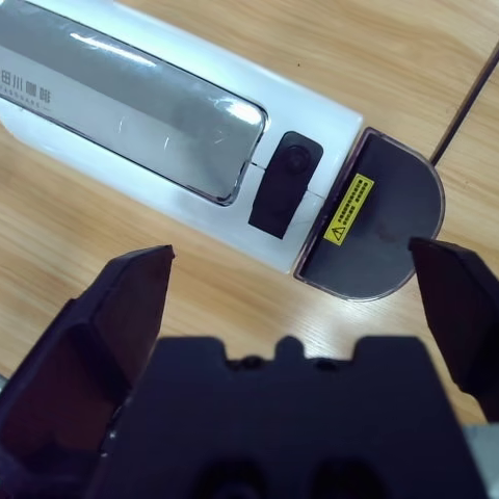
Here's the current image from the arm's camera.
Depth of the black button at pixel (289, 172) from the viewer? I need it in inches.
5.6 inches

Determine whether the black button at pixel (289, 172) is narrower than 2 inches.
yep

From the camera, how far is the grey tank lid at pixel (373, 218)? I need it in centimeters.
19.6 centimeters

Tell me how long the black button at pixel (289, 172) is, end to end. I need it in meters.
0.047 meters

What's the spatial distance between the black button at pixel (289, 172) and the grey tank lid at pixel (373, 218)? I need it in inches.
3.0 inches

